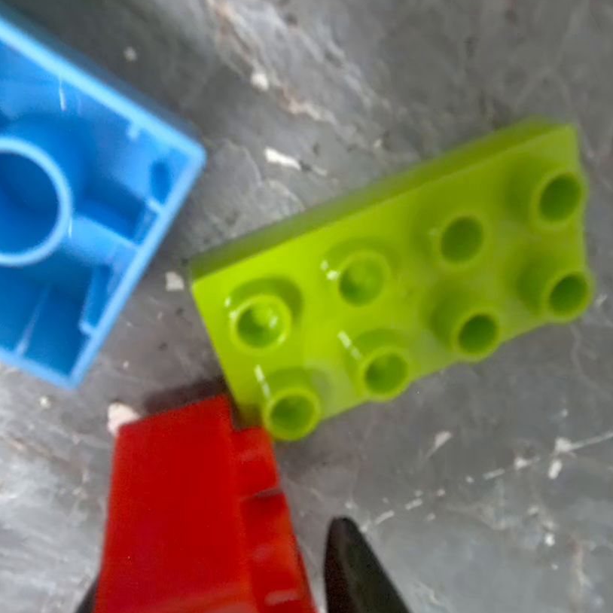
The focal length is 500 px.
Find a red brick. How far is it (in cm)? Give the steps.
Pixel: (179, 502)
Edge pixels: (95, 591), (296, 544)
Size in pixels = √((296 − 95)² + (591 − 544)²) = 206 px
True size ≈ 2.7 cm
Distance from the camera = focal length × true size / size in pixels = 500 × 2.7 / 206 = 6.6 cm
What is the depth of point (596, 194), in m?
0.093
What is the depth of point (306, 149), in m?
0.081
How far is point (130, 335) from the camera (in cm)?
8.7
